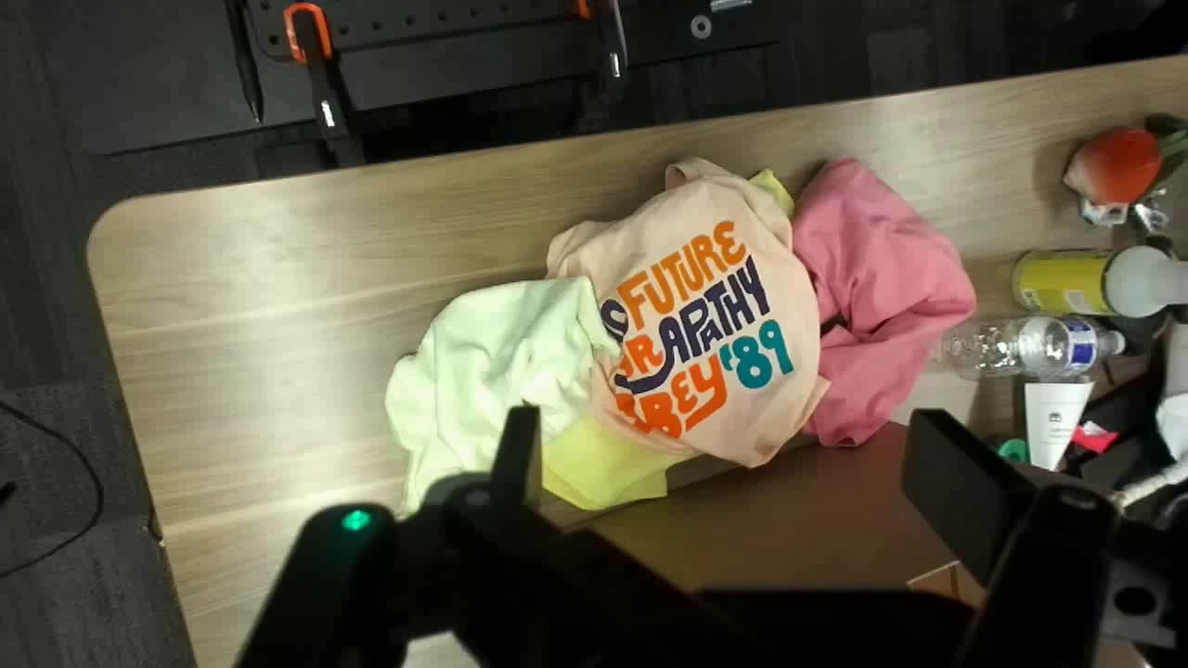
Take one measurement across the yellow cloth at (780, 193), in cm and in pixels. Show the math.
True size ≈ 4.9 cm
Endpoints: (758, 174), (794, 205)
Size in the image = √((794 − 758)² + (205 − 174)²) = 48 px
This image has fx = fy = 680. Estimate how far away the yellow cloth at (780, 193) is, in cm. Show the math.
Distance from the camera = focal length × true size / size in the image = 680 × 4.9 / 48 = 69.4 cm
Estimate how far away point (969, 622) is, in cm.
8.6
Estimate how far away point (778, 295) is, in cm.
62.7
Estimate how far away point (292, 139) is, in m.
1.260
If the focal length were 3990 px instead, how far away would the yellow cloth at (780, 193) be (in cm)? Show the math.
Distance from the camera = focal length × true size / size in the image = 3990 × 4.9 / 48 = 407.3 cm
